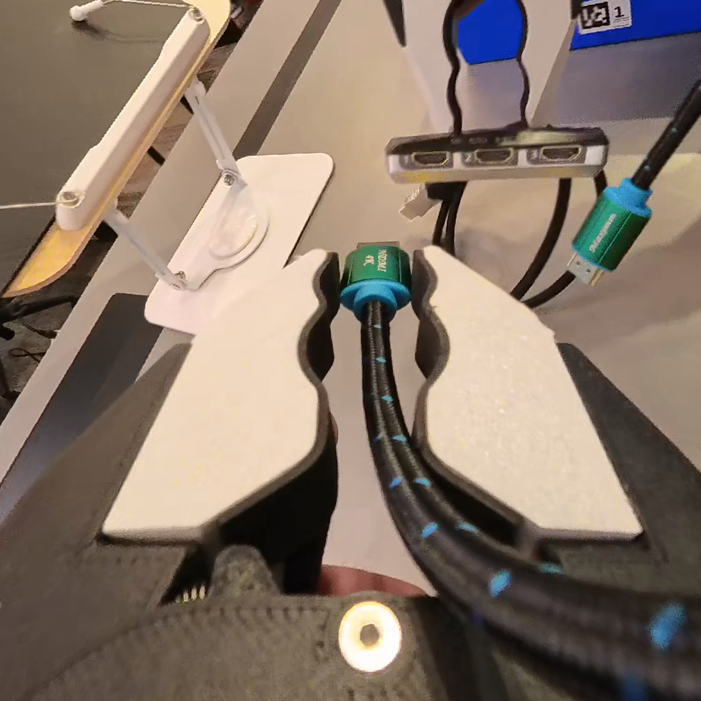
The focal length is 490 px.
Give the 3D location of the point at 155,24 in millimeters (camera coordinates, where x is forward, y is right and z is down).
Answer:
(384, -159, -271)

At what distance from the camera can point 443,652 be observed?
5.1cm

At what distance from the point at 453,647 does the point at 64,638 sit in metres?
0.041

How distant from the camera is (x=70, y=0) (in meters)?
0.372

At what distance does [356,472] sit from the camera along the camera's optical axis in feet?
1.137

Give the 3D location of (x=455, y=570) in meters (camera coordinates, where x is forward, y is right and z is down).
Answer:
(0.061, 0.013, 0.025)

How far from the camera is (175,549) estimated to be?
0.065m

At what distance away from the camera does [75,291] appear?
204.6 centimetres

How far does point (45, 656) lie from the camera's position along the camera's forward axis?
0.057 m

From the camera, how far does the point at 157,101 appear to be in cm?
36.3

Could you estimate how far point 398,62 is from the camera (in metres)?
0.524

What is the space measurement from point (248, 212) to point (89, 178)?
7.85 inches

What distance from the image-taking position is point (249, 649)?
0.052 m

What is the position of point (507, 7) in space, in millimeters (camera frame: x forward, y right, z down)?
(385, 136, -298)

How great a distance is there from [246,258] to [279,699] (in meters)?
0.475
